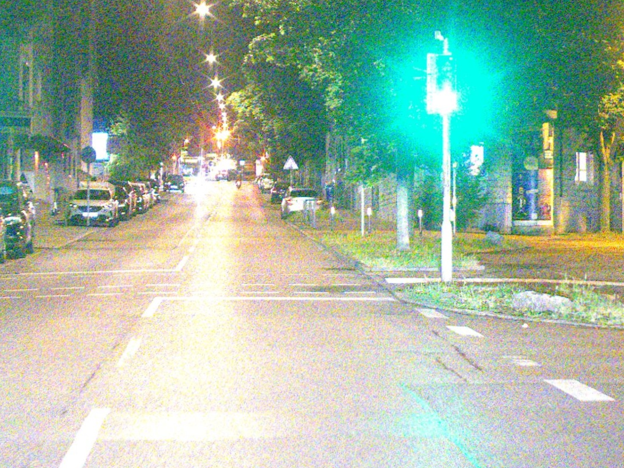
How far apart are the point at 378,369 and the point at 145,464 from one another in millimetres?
5964

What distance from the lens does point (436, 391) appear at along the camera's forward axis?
14782 millimetres

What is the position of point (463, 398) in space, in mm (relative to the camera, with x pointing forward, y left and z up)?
(14118, -1081, -1167)

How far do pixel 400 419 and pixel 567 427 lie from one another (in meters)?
1.13

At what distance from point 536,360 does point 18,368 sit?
4.63m

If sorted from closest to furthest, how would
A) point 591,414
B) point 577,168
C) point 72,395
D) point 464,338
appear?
point 591,414, point 72,395, point 464,338, point 577,168

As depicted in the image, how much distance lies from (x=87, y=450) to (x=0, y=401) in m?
2.97

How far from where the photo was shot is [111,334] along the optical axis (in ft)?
65.6

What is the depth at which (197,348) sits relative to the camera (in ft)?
60.4

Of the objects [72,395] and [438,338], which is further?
[438,338]

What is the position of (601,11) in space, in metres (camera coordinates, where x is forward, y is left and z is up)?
(37.75, -5.56, 4.23)

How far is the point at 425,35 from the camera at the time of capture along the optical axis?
34.3 meters

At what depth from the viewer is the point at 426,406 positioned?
45.4ft

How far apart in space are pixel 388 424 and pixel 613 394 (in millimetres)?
2526

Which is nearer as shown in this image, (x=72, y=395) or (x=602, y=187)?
(x=72, y=395)

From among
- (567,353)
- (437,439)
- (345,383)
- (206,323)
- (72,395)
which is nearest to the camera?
(437,439)

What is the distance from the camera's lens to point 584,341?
66.0 feet

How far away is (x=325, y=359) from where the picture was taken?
56.8 ft

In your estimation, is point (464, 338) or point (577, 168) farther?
point (577, 168)

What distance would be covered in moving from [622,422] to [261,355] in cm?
555

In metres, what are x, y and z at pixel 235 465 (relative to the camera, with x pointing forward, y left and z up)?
(10.84, 0.42, -1.26)

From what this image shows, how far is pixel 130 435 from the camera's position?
11.8m

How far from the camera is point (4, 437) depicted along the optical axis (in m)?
11.9
